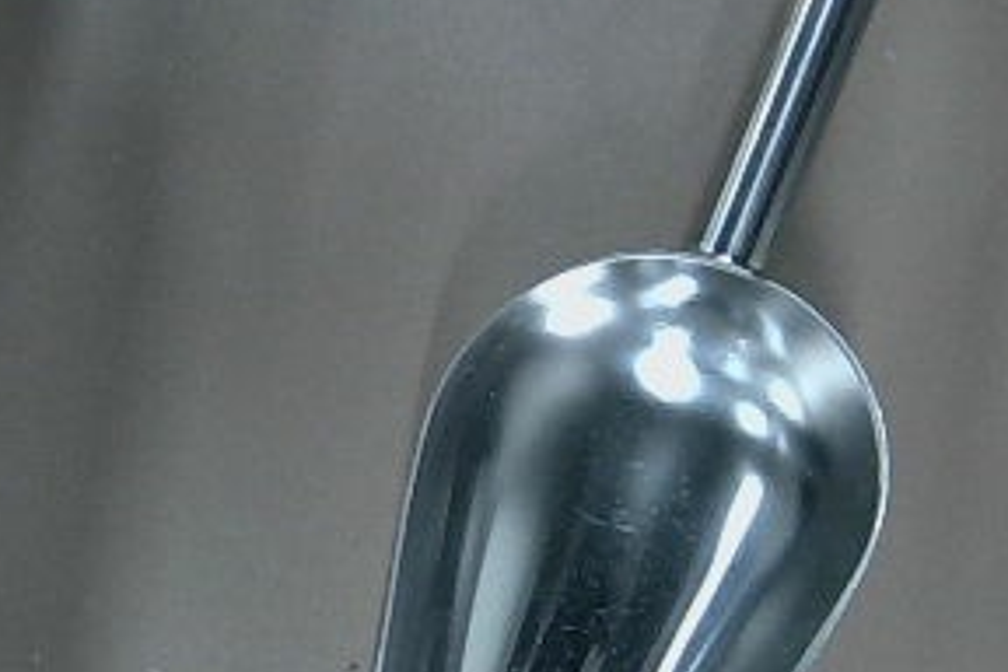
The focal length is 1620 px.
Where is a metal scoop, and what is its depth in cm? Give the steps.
Location: (652, 463)
Opposite edges: (562, 274), (884, 477)
Apparent span = sqrt((884 - 562)^2 + (477 - 274)^2) = 381 px
True span ≈ 8.0 cm
Distance from the camera = focal length * true span / apparent span = 1620 * 8.0 / 381 = 34.0 cm
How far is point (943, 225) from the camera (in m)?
0.382
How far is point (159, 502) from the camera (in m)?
0.376
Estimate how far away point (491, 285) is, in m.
0.380
